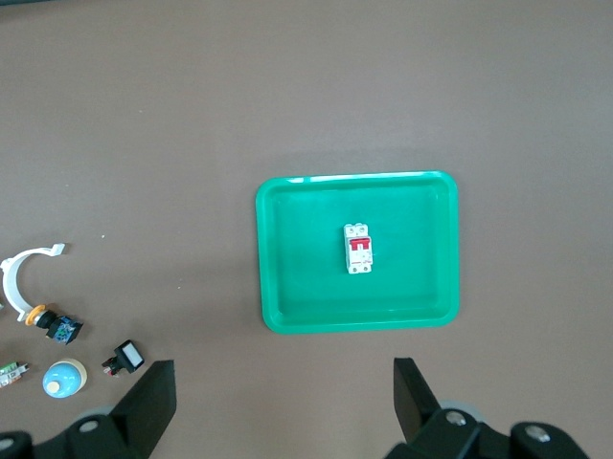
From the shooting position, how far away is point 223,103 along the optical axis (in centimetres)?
62.0

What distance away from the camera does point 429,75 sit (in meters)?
0.61

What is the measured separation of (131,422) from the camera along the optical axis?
0.11m

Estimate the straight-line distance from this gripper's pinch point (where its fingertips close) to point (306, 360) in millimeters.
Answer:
523

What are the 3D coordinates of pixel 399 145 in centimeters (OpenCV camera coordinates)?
(15.4, -14.4, 62.5)

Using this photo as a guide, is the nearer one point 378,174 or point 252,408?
point 378,174

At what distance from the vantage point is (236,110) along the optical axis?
0.62 meters

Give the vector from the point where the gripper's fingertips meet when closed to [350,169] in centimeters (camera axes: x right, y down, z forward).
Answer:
(8.1, -16.4, 46.5)

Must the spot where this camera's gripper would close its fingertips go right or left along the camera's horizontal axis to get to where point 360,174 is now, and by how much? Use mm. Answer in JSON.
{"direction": "right", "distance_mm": 96}

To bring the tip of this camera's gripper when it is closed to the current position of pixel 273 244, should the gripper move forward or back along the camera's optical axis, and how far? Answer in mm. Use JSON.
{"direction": "forward", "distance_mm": 470}

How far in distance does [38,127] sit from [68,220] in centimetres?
16.4

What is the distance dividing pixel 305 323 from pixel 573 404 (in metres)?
0.51

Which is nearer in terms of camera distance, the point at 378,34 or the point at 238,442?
the point at 378,34

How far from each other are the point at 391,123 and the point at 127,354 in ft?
1.96

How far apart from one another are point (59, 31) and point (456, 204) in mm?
716

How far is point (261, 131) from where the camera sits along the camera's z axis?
0.62m

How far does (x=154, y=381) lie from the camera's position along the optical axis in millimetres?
130

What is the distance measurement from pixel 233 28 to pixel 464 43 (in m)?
0.38

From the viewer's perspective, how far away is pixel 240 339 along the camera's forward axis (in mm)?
655

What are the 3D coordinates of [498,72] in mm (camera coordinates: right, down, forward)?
(317, -266, 614)

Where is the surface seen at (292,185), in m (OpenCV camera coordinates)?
(-0.026, -0.076, 0.611)

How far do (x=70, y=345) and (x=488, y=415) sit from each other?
0.77 m

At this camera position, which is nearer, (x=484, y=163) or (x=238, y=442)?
(x=484, y=163)

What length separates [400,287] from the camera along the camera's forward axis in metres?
0.65

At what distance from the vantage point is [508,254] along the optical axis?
2.103ft
